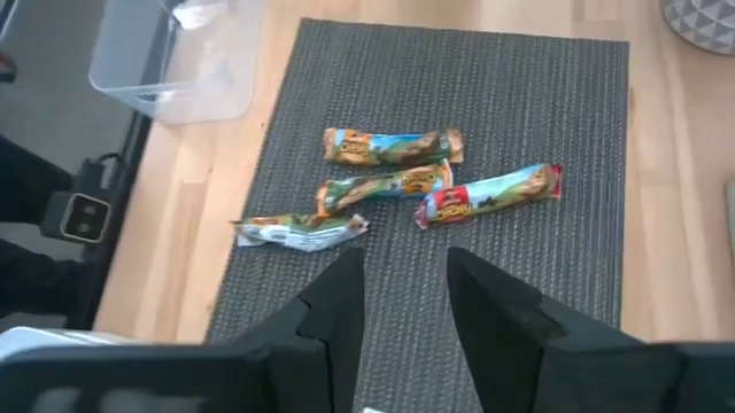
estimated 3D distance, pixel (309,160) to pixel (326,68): 11.4 cm
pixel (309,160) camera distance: 39.5 cm
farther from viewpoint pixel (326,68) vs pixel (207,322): pixel (326,68)
